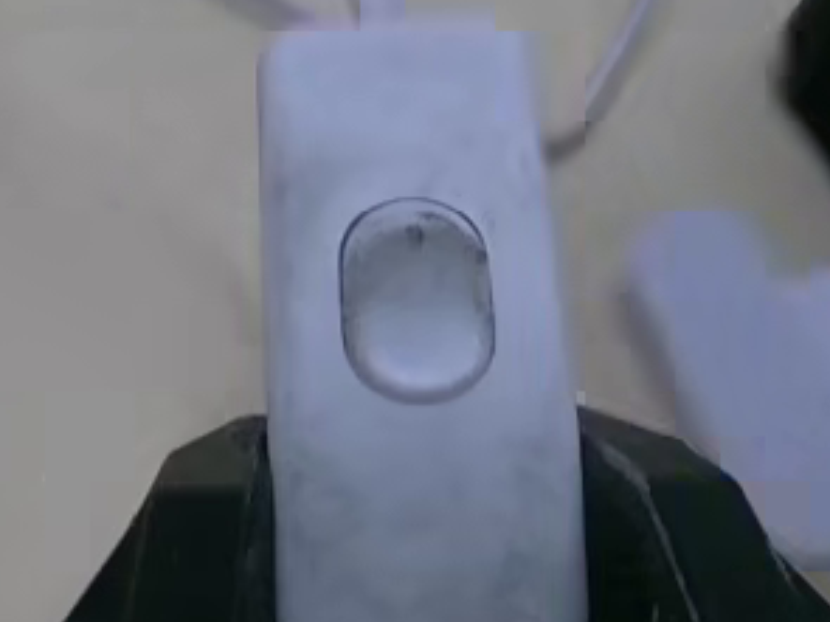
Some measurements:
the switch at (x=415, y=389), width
approximately 1.2 centimetres
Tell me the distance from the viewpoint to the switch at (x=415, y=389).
approximately 8.5 centimetres
